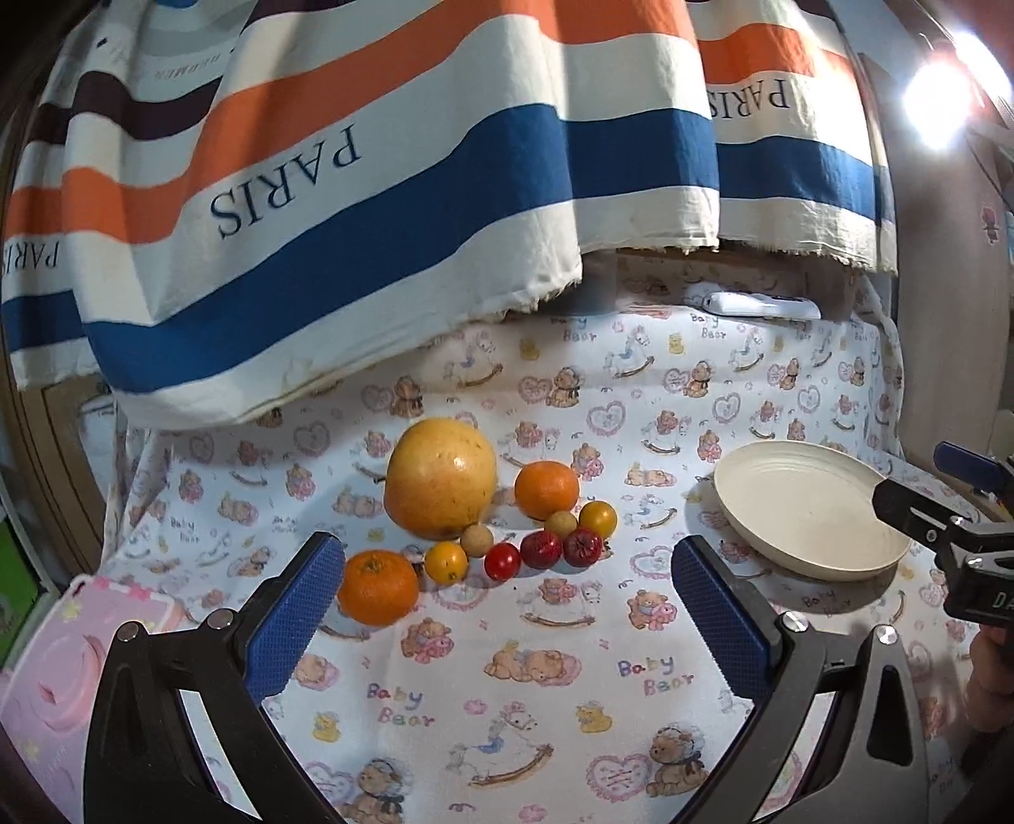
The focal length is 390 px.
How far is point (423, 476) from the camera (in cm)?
23.9
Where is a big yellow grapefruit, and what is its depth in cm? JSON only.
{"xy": [442, 468], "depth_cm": 24.3}
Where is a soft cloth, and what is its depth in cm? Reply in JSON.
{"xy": [255, 201], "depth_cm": 20.7}
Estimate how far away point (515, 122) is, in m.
0.17
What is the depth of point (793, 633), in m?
0.05
